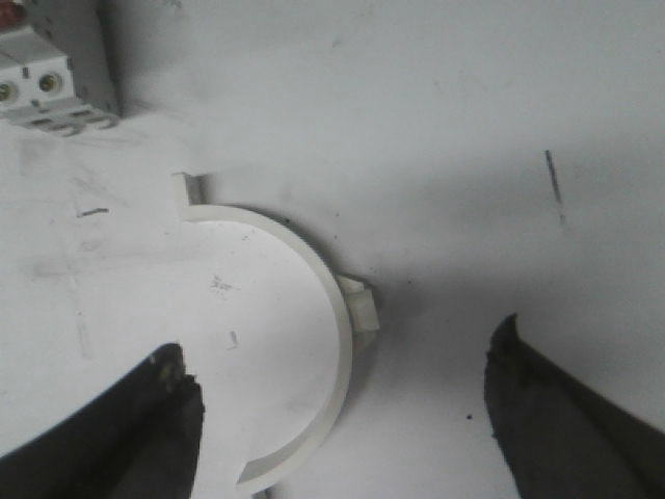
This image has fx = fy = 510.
Question: quick check: the spot at pixel [551, 322] or the spot at pixel [529, 364] closer to cam?
Answer: The spot at pixel [529, 364].

Question: depth of the spot at pixel [134, 224]
Round it.
Answer: 24 cm.

Question: What's the camera depth reading for the spot at pixel [276, 320]? Round it.
Answer: 23 cm.

